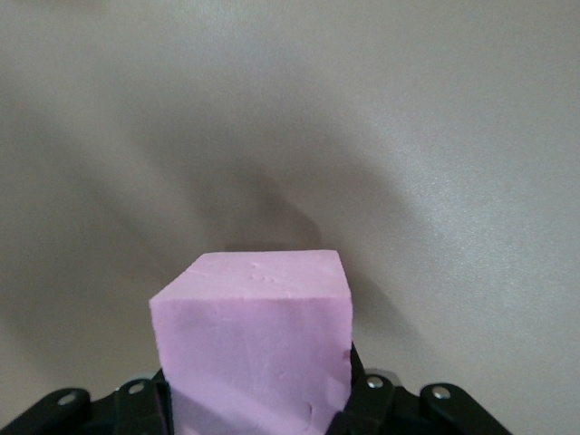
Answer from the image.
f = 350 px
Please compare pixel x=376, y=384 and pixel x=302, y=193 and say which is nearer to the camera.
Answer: pixel x=376, y=384
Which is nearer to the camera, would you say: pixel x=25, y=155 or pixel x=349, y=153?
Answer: pixel x=349, y=153
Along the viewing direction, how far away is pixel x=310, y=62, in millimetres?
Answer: 186 mm
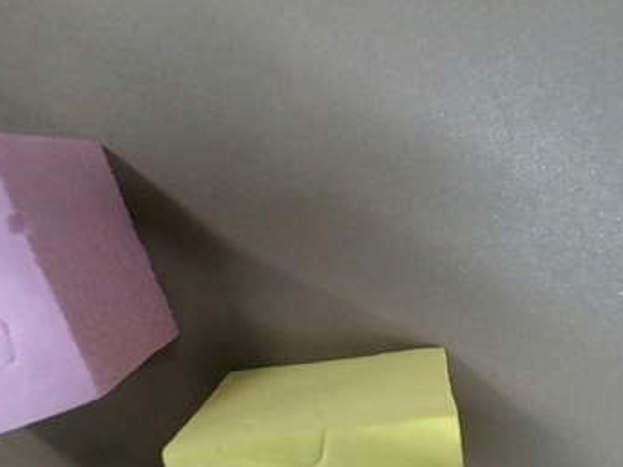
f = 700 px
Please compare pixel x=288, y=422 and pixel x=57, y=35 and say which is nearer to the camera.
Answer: pixel x=288, y=422
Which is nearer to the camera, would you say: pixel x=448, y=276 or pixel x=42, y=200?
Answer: pixel x=42, y=200
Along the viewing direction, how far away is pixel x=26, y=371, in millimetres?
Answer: 152 mm
